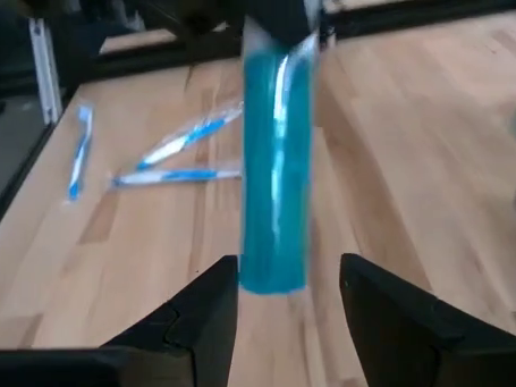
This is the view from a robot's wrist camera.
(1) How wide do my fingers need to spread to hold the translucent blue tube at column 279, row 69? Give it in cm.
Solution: Just about 1.9cm.
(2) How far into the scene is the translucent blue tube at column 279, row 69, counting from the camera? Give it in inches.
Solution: Roughly 4.0in from the viewpoint.
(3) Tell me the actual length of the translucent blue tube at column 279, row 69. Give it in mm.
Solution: I make the translucent blue tube at column 279, row 69 about 69mm.
